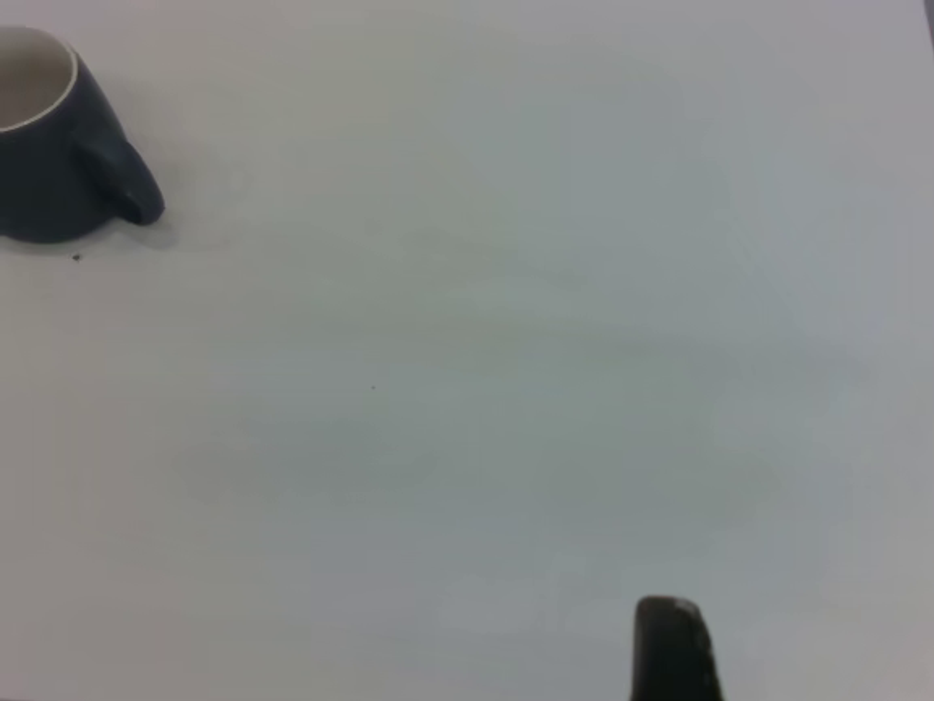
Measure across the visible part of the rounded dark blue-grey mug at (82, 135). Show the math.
Physical size ≈ 9.5 cm
Edges: (82, 59), (82, 235)
Apparent size = 235 - 59 = 176 px
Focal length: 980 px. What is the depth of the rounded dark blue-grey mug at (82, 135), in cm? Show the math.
Distance from the camera = focal length × physical size / apparent size = 980 × 9.5 / 176 = 52.9 cm
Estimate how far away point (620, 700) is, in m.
0.448
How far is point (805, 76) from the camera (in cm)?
63.2
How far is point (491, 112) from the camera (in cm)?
60.9
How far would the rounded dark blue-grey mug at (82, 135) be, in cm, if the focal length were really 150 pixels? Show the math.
Distance from the camera = focal length × physical size / apparent size = 150 × 9.5 / 176 = 8.1 cm
